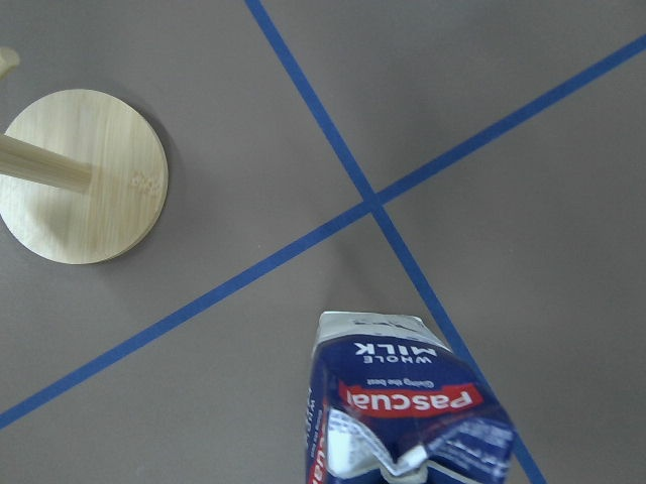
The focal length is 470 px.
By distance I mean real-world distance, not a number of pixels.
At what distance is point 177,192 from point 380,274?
162mm

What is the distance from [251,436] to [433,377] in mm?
198

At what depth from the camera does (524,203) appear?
0.344 m

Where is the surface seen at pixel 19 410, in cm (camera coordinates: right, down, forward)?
(-22.7, 12.4, 34.9)

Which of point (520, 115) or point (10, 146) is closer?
point (10, 146)

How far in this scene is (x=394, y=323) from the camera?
0.280 metres

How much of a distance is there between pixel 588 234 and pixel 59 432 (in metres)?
0.417

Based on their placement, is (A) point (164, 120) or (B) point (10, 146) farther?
(A) point (164, 120)

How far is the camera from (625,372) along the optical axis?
34.0 centimetres

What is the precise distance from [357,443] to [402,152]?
24.2 centimetres

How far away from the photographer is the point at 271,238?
1.138 feet

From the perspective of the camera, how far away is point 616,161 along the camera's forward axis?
1.124ft

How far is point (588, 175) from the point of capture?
343mm

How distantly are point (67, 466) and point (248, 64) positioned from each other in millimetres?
329

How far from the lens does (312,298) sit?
345mm

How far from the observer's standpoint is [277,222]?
1.138 feet

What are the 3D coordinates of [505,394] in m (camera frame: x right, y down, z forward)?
(0.132, 0.109, 0.341)

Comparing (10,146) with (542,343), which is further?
(542,343)

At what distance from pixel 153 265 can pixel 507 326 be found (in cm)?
26.3

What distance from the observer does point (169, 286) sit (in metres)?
0.348

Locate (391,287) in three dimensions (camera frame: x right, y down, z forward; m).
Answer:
(0.050, 0.032, 0.344)
